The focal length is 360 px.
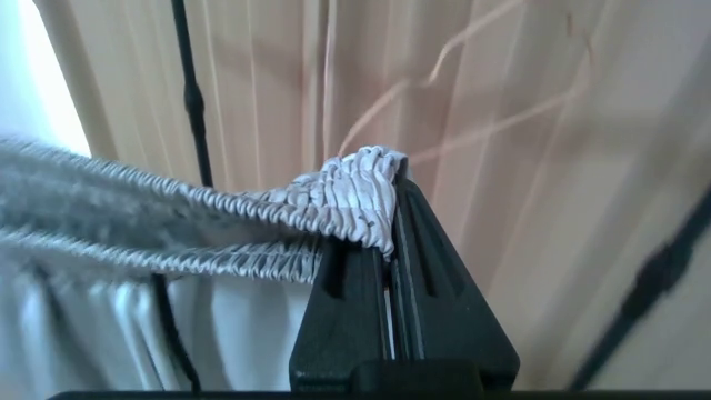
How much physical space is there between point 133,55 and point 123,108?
19.7 cm

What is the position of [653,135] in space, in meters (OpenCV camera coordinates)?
(0.475, -0.101, 0.557)

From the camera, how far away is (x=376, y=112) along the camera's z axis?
73.4cm

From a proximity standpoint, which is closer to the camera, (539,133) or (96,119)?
(539,133)

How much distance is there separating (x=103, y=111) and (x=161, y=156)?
228 millimetres

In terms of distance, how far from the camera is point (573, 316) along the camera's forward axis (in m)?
0.774

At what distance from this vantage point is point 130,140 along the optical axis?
1121 mm

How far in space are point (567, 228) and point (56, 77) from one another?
4.877ft

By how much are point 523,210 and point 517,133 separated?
159mm

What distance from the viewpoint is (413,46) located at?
63.4 cm

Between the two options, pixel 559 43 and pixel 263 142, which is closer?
pixel 559 43

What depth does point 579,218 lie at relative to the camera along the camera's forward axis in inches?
26.23

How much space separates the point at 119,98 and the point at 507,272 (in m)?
1.144

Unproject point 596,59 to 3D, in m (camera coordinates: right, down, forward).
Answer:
(0.373, -0.214, 0.542)

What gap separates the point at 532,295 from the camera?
0.790 meters

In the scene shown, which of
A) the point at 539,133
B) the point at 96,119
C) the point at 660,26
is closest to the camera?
the point at 660,26

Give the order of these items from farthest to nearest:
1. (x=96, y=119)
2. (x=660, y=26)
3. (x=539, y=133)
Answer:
(x=96, y=119)
(x=539, y=133)
(x=660, y=26)

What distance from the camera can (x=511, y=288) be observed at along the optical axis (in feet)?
2.638

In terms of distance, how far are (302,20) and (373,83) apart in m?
0.188

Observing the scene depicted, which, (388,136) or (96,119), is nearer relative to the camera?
(388,136)

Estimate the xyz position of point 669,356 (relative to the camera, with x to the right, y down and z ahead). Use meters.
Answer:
(0.652, 0.322, 0.726)

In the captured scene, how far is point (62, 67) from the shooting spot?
3.540 feet

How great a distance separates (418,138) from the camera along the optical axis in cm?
71.5
